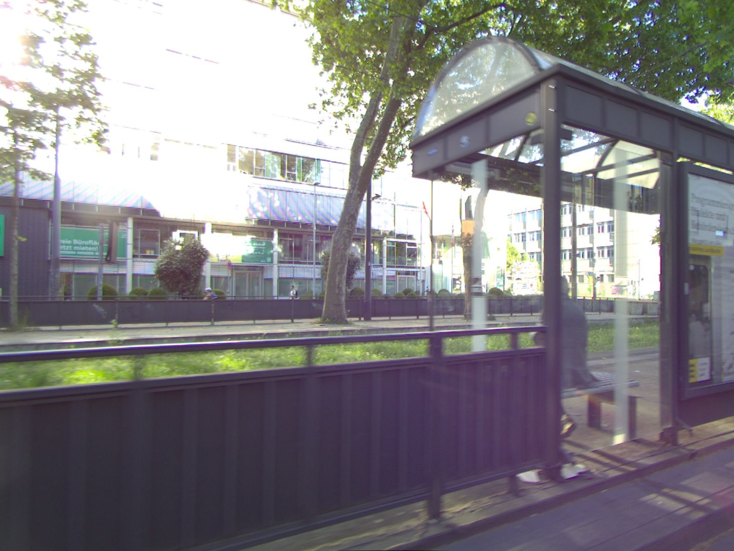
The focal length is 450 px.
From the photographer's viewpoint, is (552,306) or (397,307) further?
(397,307)

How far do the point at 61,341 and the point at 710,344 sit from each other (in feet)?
37.0

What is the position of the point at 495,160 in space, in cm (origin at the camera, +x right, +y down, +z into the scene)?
(144, -124, 498)

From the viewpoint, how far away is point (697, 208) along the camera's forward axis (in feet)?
12.1

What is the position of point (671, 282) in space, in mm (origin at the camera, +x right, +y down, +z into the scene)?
(2451, 56, 3483)

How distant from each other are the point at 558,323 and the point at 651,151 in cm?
192

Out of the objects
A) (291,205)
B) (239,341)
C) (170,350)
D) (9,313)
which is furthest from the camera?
(291,205)

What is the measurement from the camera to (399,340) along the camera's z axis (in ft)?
38.7

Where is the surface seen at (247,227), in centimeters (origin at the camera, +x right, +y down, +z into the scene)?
(-1035, -406, 4030)

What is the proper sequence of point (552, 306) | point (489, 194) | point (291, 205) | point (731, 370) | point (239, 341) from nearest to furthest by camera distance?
point (552, 306), point (489, 194), point (731, 370), point (239, 341), point (291, 205)

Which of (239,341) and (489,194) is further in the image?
(239,341)

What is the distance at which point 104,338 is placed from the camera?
10292 mm

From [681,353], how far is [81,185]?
37842 millimetres

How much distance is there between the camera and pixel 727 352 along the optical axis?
387 centimetres

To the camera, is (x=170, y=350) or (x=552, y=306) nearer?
(x=552, y=306)

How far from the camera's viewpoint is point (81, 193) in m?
33.2

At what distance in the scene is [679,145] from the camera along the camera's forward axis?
11.8 ft

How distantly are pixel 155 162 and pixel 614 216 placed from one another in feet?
124

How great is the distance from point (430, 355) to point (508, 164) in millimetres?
5335

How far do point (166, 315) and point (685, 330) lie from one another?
15.1m

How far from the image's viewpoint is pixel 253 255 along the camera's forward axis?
39.5 meters

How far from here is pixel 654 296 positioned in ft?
11.9

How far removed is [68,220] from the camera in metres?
34.3
